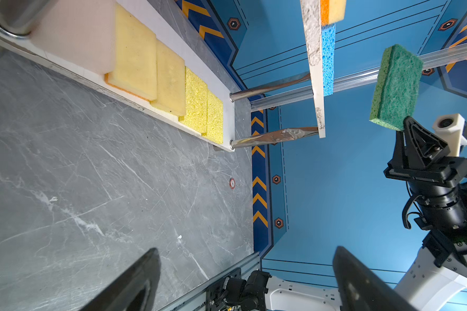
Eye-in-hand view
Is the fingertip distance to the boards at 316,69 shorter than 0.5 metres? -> Yes.
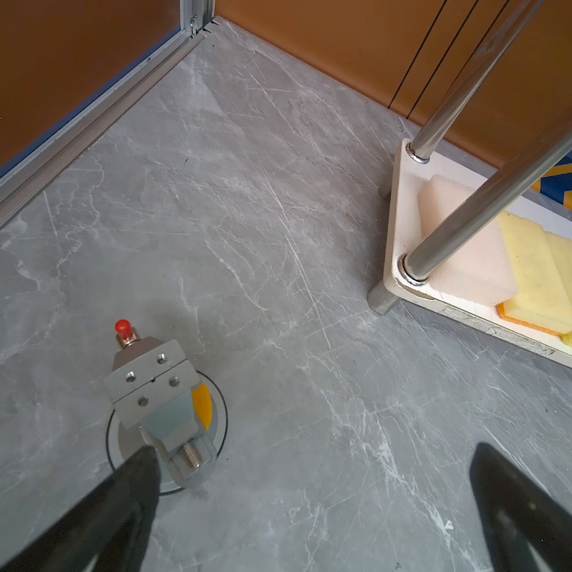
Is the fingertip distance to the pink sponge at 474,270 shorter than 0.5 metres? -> Yes.
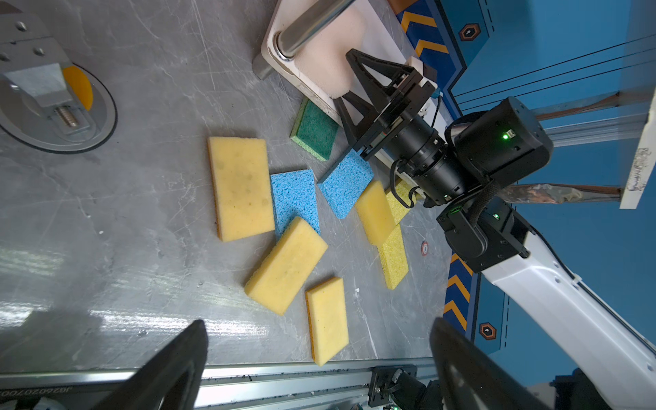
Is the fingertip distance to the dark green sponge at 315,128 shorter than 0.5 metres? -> Yes.
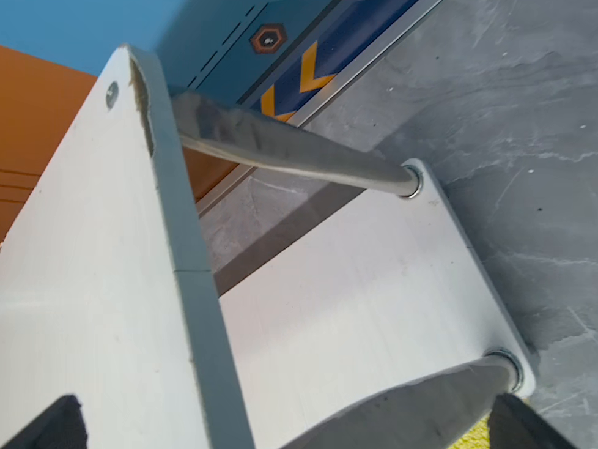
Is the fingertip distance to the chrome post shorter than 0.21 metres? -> Yes.
